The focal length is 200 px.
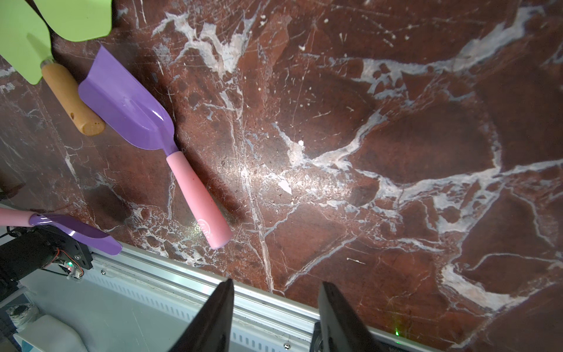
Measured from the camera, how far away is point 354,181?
0.559 feet

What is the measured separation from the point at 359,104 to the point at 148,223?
0.297 metres

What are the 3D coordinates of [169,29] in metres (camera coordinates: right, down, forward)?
(-0.090, -0.118, 0.169)

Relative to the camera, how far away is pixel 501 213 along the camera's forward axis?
0.147 metres

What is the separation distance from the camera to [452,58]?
0.123m

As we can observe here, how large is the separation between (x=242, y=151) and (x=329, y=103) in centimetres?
8.8

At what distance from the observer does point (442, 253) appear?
0.171m

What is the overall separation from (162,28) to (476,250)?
12.43 inches

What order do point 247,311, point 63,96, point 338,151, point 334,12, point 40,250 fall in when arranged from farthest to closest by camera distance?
1. point 40,250
2. point 247,311
3. point 63,96
4. point 338,151
5. point 334,12

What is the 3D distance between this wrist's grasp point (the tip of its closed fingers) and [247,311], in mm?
235

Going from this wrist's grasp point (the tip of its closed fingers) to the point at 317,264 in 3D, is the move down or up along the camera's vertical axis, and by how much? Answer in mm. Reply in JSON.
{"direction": "down", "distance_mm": 38}

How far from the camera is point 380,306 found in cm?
21.3

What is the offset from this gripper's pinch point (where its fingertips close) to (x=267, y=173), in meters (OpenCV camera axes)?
(-0.008, -0.054, 0.098)

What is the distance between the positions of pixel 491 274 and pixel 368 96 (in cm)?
17.5

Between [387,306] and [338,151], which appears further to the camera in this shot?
[387,306]

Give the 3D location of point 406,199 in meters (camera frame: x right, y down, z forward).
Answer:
(0.109, 0.017, 0.163)

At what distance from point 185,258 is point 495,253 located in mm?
336

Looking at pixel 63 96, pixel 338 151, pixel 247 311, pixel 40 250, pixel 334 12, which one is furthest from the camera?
pixel 40 250

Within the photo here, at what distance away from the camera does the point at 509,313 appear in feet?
0.569

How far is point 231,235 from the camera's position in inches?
8.31

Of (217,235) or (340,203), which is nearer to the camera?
(340,203)

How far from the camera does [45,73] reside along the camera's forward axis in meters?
0.203

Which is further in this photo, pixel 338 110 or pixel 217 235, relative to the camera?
pixel 217 235

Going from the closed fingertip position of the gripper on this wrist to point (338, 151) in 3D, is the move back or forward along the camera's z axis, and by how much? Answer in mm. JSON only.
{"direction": "forward", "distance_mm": 70}

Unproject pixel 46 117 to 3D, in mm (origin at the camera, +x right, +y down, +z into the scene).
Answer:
(-301, -74, 261)

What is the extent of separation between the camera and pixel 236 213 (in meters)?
0.225

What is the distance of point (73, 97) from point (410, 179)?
1.053ft
